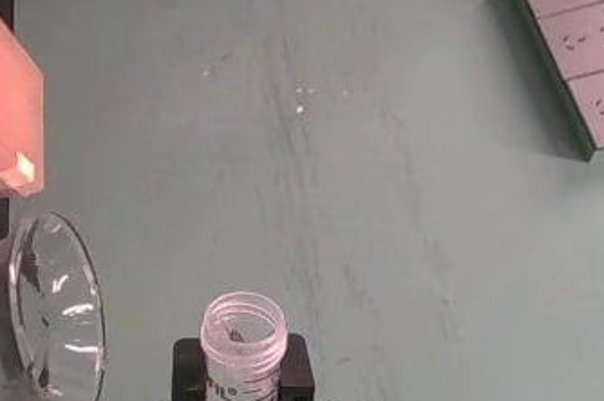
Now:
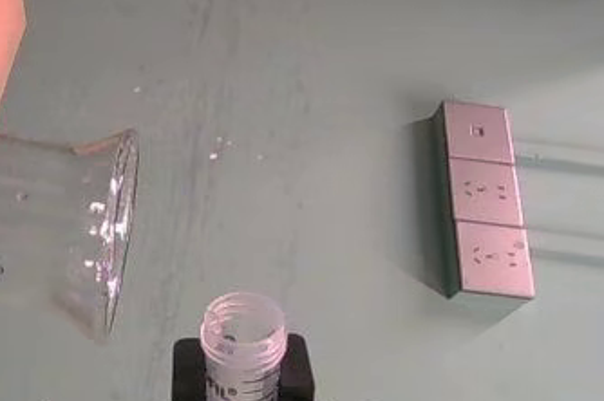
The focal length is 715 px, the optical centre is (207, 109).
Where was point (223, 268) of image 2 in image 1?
[347, 212]
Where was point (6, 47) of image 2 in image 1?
[30, 106]
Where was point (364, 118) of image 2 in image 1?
[436, 13]
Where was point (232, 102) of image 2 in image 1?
[299, 49]
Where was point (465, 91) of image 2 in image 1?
out of view
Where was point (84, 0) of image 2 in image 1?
[126, 9]
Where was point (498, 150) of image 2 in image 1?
out of view
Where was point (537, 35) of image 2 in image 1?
out of view
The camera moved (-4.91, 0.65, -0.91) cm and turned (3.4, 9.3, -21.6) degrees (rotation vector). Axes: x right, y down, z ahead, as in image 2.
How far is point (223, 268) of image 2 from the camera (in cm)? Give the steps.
Match in image 1: (347, 212)
Lens distortion: small
Without the rotation = (347, 212) rotated by (-3.4, -9.3, 21.6) degrees = (178, 276)
Disparity in x = 178 - 223 = -45 px
Pixels from centre = 178 - 207 = -29 px
Depth = (focal length * move right - pixels from centre * move ahead) / disparity = (715 * (-4.91) - (-29) * (-0.91)) / (-45) = (-3510.65 - 26.39) / (-45) = -3537.04 / (-45) = 78.6 cm
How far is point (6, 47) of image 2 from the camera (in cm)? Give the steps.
Match in image 1: (30, 106)
Lens distortion: small
Without the rotation = (30, 106) rotated by (-3.4, -9.3, 21.6) degrees = (-90, 58)
Disparity in x = -90 - 6 = -96 px
Pixels from centre = -90 - 207 = -297 px
Depth = (focal length * move right - pixels from centre * move ahead) / disparity = (715 * (-4.91) - (-297) * (-0.91)) / (-96) = (-3510.65 - 270.27) / (-96) = -3780.92 / (-96) = 39.4 cm
